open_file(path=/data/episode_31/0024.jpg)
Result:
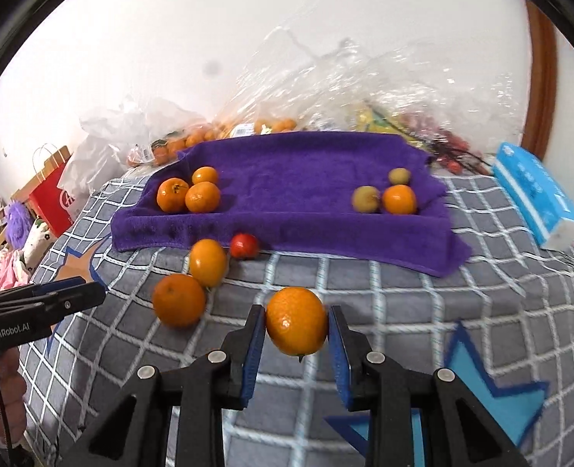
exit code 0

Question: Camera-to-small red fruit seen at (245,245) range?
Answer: 19.4 cm

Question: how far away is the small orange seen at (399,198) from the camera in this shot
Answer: 20.4 cm

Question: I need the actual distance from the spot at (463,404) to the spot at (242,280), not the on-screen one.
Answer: 17.6 cm

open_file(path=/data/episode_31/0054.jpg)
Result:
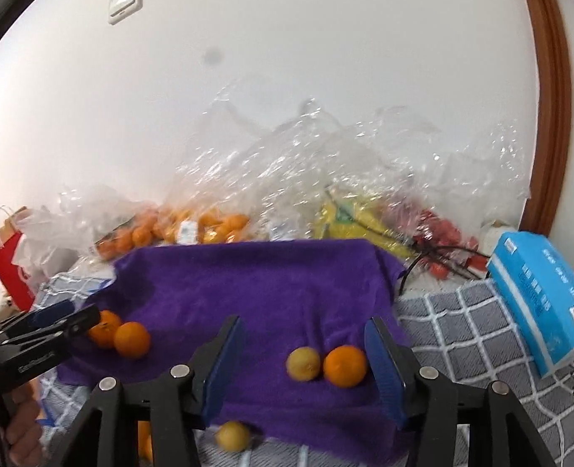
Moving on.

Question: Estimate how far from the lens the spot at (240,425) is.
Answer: 14.4 cm

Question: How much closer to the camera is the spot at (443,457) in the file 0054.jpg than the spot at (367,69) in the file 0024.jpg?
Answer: 27.0 cm

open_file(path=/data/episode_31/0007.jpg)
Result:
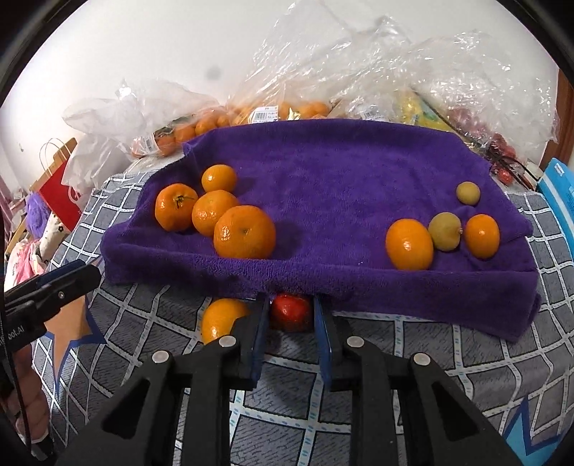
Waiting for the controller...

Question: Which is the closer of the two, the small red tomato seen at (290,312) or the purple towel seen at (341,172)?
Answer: the small red tomato

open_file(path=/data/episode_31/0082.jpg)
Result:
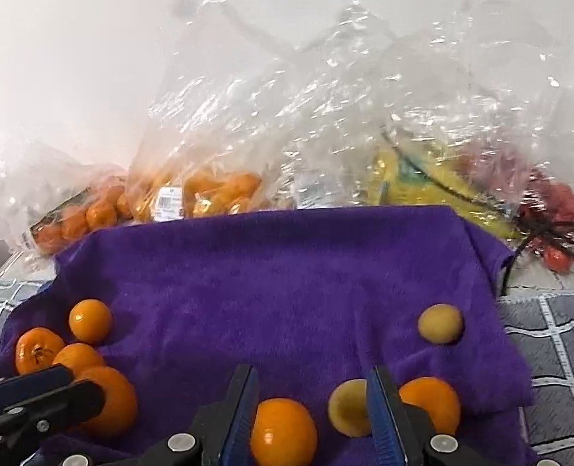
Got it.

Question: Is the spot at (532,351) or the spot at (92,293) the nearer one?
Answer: the spot at (532,351)

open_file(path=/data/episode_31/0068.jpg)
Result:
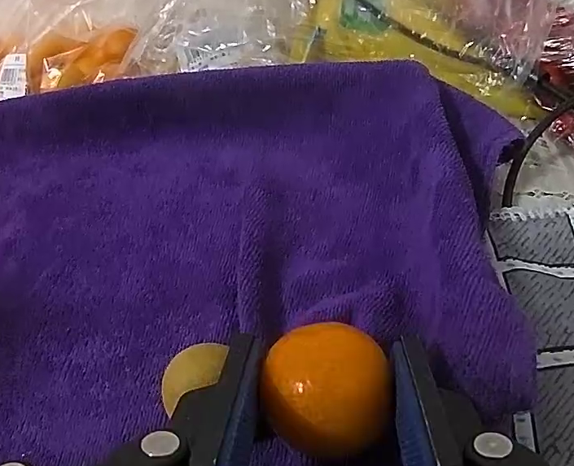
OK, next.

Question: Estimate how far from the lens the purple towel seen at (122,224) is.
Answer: 21.0 cm

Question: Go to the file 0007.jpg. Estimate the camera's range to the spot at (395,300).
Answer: 11.1 cm

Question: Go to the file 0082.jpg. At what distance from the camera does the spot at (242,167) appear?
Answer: 35.8 cm

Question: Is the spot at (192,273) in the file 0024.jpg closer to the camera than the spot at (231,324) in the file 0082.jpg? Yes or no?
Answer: yes

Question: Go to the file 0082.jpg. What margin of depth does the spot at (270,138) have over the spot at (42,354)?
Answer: 14.5 cm

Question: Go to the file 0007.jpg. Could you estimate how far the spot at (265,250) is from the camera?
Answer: 14.0 cm

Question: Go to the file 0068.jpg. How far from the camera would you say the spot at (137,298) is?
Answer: 17.9 cm

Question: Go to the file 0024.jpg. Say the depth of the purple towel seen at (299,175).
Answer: 30.3 cm

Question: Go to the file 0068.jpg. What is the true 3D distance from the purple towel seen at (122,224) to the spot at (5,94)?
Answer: 18.7 cm

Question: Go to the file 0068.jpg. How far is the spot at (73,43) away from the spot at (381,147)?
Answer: 22.0 cm

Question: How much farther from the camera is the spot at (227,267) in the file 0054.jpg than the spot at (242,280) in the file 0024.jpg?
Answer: 13.1 cm

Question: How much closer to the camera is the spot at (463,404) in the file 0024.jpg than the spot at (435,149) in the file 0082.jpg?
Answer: 22.3 cm

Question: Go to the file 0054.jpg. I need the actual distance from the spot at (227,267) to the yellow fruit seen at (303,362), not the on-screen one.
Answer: 17.8 cm

